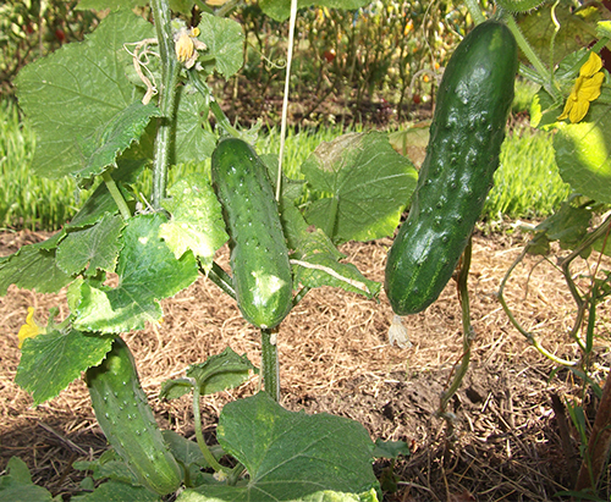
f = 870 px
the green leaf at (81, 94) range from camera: 51 cm.
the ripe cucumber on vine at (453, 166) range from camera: 45 cm.
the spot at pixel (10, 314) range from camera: 82 cm.
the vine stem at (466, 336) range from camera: 59 cm.
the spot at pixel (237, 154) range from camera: 47 cm.
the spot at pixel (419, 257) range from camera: 46 cm.
